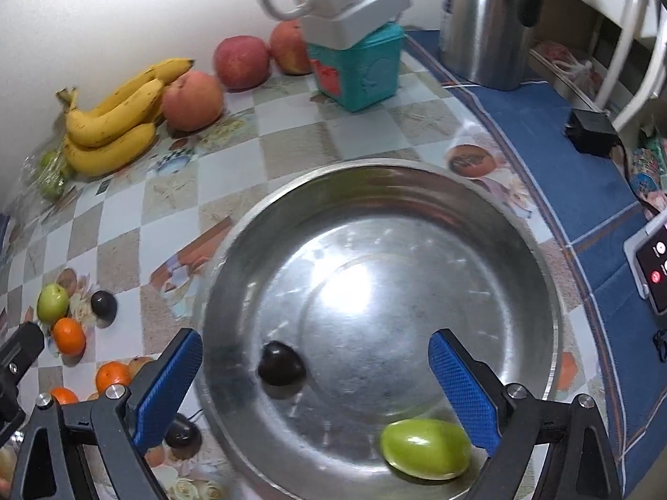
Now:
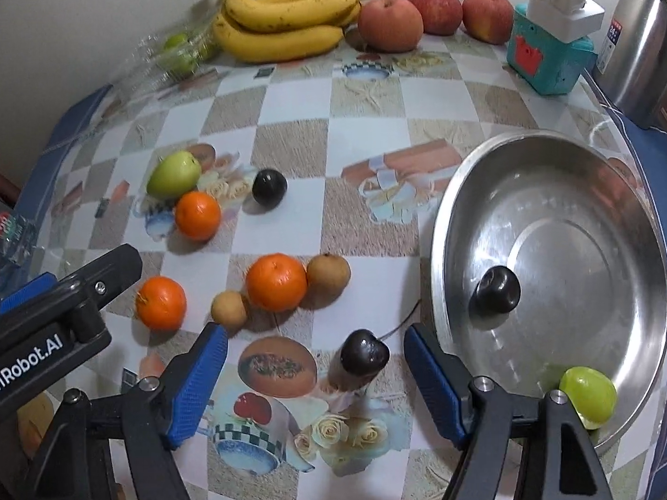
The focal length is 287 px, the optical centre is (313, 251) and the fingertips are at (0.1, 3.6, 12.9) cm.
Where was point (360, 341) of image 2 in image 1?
[169, 424]
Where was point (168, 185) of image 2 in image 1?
[46, 313]
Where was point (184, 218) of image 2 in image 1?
[58, 341]
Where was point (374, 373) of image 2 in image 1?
[196, 445]
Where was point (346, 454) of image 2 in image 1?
out of view
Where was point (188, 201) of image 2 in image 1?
[58, 328]
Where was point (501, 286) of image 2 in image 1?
[269, 362]
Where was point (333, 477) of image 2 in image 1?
out of view
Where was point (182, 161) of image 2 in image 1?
[52, 291]
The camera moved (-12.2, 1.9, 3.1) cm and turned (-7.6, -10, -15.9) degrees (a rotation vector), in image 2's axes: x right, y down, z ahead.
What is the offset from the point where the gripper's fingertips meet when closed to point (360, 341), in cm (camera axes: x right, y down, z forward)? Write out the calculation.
In image 1: (169, 424)
Lens distortion: too large to triangulate
Depth ≈ 15.2 cm
Right of the camera ≈ 2.7 cm
Down from the camera ≈ 5.0 cm
Offset = (right, down, depth) - fingertips = (2.7, 5.0, 15.2) - (0.1, 3.6, 12.9) = (2.6, 1.4, 2.3) cm
Is that point where the fingertips would close? no
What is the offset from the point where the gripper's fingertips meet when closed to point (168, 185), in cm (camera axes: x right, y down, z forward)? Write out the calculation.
In image 1: (46, 313)
Lens distortion: too large to triangulate
Depth ≈ 21.5 cm
Right of the camera ≈ -12.1 cm
Down from the camera ≈ -5.6 cm
Offset = (right, down, depth) - fingertips = (-12.1, -5.6, 21.5) - (0.1, 3.6, 12.9) = (-12.2, -9.2, 8.6) cm
Is that point where the fingertips would close? no
